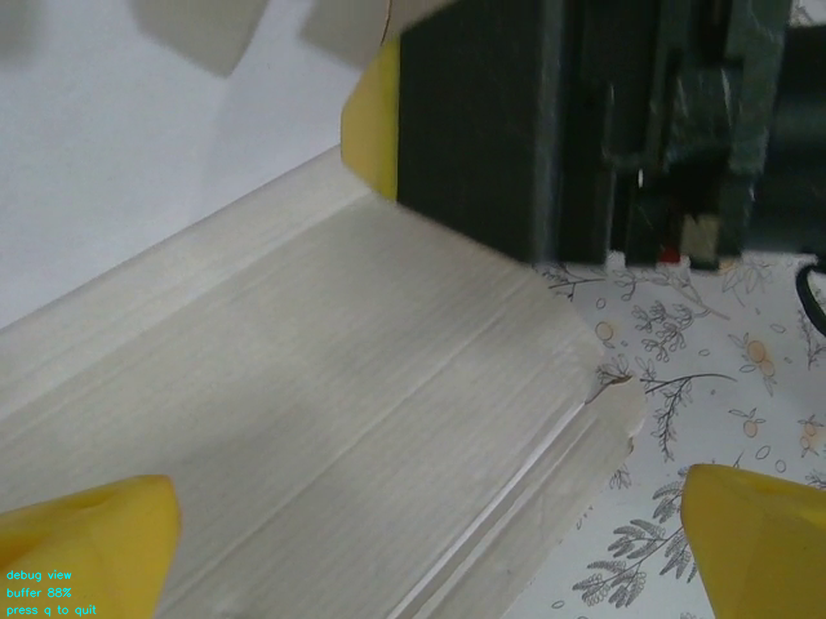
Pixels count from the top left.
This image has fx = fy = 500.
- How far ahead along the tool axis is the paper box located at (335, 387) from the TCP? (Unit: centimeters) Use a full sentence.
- Moving straight along its axis, the tool tip reaches the level of the paper box located at (335, 387) after 8.9 cm.
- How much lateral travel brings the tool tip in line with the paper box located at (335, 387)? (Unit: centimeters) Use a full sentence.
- Relative to the jaws, the side-to-side position of the paper box located at (335, 387) is 3.3 cm to the left.
